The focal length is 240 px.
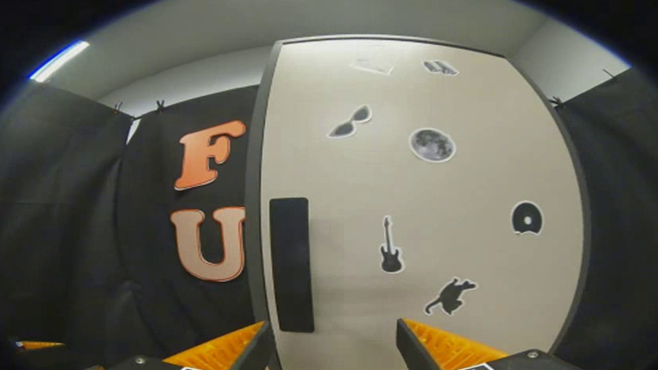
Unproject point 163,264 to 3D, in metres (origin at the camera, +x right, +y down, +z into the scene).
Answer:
(-0.506, 0.232, 0.548)

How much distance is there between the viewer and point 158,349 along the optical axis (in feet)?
1.512

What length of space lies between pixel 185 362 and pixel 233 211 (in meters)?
0.450

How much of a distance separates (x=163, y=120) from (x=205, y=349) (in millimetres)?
833

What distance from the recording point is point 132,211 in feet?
1.775

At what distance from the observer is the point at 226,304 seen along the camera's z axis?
1.596 feet

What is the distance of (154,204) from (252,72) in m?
0.634

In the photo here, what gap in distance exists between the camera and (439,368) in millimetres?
62

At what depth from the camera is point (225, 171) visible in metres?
0.540

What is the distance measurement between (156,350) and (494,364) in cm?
98.4

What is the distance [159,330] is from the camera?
48.2 cm

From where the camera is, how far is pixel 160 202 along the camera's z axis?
58.7 cm

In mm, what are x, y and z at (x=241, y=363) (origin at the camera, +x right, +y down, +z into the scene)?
(-40, 84, 69)

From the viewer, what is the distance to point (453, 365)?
0.201 feet

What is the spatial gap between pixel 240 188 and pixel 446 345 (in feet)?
1.692

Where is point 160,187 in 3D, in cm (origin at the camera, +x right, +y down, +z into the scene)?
(-51.6, -3.2, 59.6)

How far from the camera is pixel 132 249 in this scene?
513 mm
